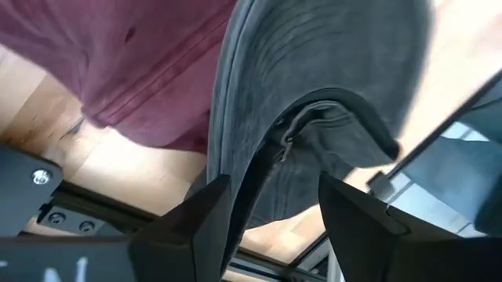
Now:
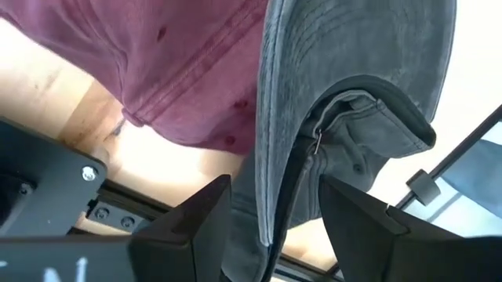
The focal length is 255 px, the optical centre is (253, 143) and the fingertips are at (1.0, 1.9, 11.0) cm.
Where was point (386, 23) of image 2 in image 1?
[363, 40]
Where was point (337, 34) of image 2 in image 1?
[312, 46]
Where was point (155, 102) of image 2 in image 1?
[120, 104]
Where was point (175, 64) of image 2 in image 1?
[143, 65]
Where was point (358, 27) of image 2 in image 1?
[334, 41]
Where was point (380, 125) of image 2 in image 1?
[349, 136]
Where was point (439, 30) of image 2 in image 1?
[414, 54]
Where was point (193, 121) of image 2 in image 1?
[161, 125]
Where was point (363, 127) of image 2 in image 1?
[333, 136]
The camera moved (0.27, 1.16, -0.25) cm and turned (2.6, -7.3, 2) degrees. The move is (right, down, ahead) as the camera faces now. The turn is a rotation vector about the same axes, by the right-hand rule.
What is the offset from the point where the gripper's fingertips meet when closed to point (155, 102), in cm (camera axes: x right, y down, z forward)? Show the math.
Same point in image 1: (120, 104)
Lens distortion: small
Corrected for the turn = (120, 104) rotated by (-2.6, 7.3, -2) degrees = (159, 121)
Shift in y = 121 - 102 = 19 px
Pixels from centre = 121 - 143 = -22 px
Depth = (focal length * move down - pixels from centre * move ahead) / shift = (255 * 1.16 - (-22) * (-0.25)) / 19 = (295.8 - 5.5) / 19 = 290.3 / 19 = 15.3 cm
Right of the camera = (x - centre x) * depth / focal length = (155 - 253) * 15.3 / 255 = -5.9 cm
Down from the camera = (y - centre y) * depth / focal length = (102 - 143) * 15.3 / 255 = -2.5 cm
Offset = (right, down, depth) - fingertips = (-5.9, -2.5, 15.3) - (1.0, 1.9, 11.0) = (-6.9, -4.4, 4.3) cm
Would closing now pinch that exact spot? no
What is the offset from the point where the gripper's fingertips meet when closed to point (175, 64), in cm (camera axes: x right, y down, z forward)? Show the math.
Same point in image 1: (143, 65)
Lens distortion: small
Corrected for the turn = (143, 65) rotated by (-2.6, 7.3, -2) degrees = (179, 84)
Shift in y = 84 - 64 = 20 px
Pixels from centre = 84 - 143 = -59 px
Depth = (focal length * move down - pixels from centre * move ahead) / shift = (255 * 1.16 - (-59) * (-0.25)) / 20 = (295.8 - 14.75) / 20 = 281.05 / 20 = 14.1 cm
Right of the camera = (x - centre x) * depth / focal length = (175 - 253) * 14.1 / 255 = -4.3 cm
Down from the camera = (y - centre y) * depth / focal length = (64 - 143) * 14.1 / 255 = -4.4 cm
Offset = (right, down, depth) - fingertips = (-4.3, -4.4, 14.1) - (1.0, 1.9, 11.0) = (-5.3, -6.3, 3.1) cm
Would closing now pinch that exact spot? no
